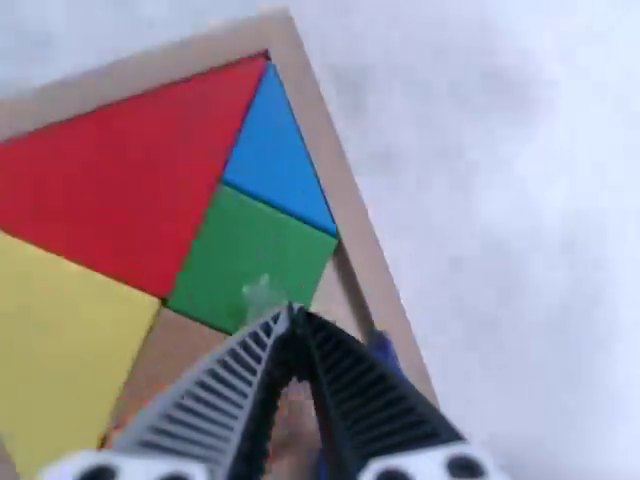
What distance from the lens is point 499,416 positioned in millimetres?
140

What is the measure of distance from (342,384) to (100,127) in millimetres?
85

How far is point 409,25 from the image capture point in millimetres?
135

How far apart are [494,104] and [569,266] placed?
56mm

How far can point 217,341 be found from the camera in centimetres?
11.6

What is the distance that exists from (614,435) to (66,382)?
0.537ft

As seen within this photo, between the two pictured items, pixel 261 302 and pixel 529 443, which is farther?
pixel 529 443

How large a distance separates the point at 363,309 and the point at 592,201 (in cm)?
8.3

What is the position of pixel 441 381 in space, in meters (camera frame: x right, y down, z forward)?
(0.037, 0.042, 0.137)

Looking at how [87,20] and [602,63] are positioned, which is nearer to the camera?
[87,20]

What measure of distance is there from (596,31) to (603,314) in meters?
0.091

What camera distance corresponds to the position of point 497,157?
0.458 feet

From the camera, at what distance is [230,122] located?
0.117 meters

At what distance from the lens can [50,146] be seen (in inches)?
4.36

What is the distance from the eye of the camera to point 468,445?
7.7cm

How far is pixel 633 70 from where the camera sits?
146 millimetres

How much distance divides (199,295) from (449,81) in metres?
0.096

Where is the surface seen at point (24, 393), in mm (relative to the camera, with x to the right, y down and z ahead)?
(-71, 37, 109)

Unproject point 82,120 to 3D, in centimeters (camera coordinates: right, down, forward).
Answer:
(-5.9, -3.0, 11.2)

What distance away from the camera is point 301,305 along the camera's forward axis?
0.118 metres

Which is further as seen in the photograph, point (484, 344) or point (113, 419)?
point (484, 344)
